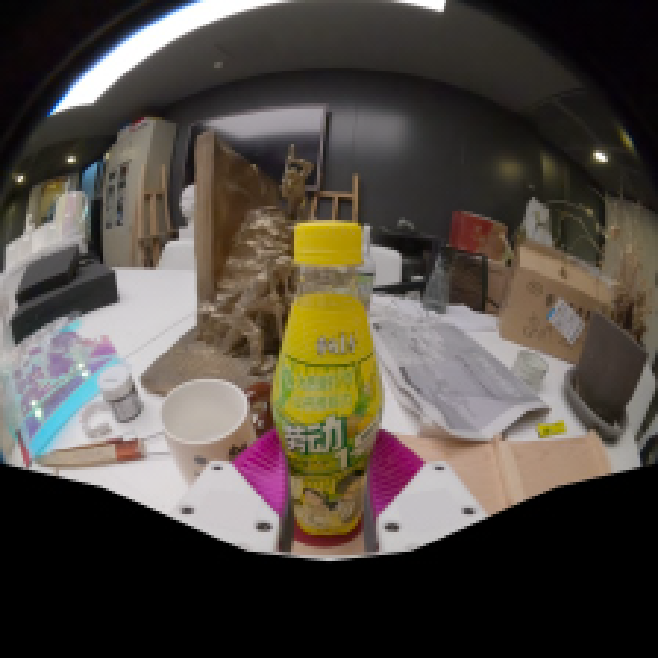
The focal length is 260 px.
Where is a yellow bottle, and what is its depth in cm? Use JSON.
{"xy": [327, 386], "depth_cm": 10.3}
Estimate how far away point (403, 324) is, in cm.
61.2
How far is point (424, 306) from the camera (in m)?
0.763
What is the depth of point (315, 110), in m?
1.685
